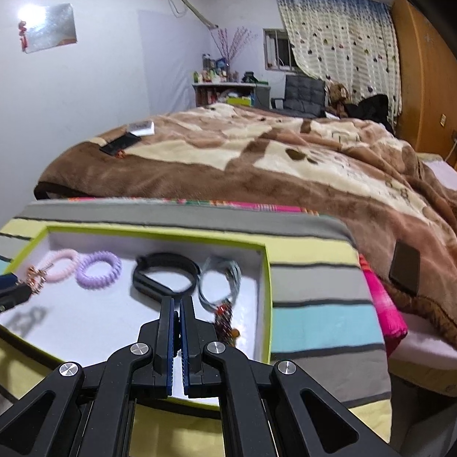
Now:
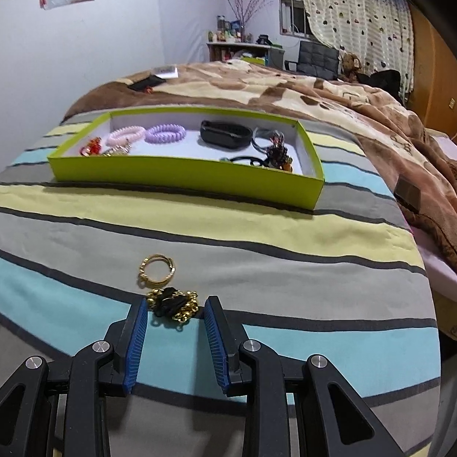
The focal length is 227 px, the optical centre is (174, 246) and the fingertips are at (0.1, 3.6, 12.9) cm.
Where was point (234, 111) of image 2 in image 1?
[183, 232]
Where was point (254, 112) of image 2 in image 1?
[208, 233]
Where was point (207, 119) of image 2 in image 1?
[146, 252]
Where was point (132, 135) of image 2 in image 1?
[66, 266]
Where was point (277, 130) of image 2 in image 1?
[235, 262]
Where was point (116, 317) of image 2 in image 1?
out of view
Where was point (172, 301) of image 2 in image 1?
out of view
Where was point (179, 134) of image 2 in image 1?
[112, 273]
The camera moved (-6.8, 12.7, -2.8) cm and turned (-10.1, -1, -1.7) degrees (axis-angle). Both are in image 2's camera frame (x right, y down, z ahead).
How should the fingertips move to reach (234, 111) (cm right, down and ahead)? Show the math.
Match in image 1: (183, 232)
Lens distortion: too large to triangulate
Depth ≈ 25.3 cm
Right of the camera ≈ 7.9 cm
Down from the camera ≈ -17.9 cm
From the fingertips = (right, down, depth) − fingertips = (7.9, -17.9, 25.3) − (0.1, 3.6, 12.9) = (7.8, -21.5, 12.4) cm
Would the fingertips close on that exact spot? no
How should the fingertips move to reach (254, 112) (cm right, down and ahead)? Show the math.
Match in image 1: (208, 233)
Lens distortion: too large to triangulate
Depth ≈ 24.6 cm
Right of the camera ≈ 10.5 cm
Down from the camera ≈ -17.5 cm
From the fingertips = (right, down, depth) − fingertips = (10.5, -17.5, 24.6) − (0.1, 3.6, 12.9) = (10.4, -21.1, 11.7) cm
Would the fingertips close on that exact spot? no
